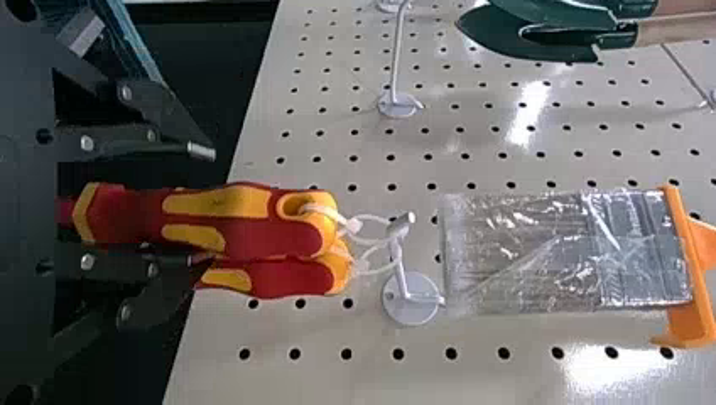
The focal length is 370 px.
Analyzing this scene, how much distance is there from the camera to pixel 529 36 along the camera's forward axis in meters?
0.246

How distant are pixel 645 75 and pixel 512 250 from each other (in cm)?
31.4

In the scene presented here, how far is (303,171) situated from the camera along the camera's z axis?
0.284m

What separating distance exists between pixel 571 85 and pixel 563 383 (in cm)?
25.8

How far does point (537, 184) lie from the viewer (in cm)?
26.6

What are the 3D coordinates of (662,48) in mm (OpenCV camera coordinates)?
(291, -149, 355)

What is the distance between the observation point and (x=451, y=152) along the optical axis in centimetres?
28.7

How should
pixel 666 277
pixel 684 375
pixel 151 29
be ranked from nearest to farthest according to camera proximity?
pixel 666 277
pixel 684 375
pixel 151 29

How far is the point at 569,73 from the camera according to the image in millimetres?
339

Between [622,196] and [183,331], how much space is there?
0.804 feet

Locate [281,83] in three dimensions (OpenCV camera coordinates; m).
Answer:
(-0.079, -0.112, 0.350)

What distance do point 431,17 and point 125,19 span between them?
12.61 inches

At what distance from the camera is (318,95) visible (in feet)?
1.105

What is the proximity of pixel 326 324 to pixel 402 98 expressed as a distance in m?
0.203

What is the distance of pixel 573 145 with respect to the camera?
0.941 feet

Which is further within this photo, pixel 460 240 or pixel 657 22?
pixel 657 22

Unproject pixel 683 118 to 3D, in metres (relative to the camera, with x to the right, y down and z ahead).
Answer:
(0.262, -0.067, 0.298)

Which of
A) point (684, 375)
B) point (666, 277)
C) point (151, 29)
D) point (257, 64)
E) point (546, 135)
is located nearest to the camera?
point (666, 277)

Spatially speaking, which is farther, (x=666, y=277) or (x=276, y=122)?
(x=276, y=122)

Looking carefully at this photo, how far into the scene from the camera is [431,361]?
0.200 metres

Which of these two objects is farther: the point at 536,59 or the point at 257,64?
the point at 257,64

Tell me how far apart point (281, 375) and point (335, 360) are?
0.099 ft

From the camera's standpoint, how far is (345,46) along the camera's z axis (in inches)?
15.01
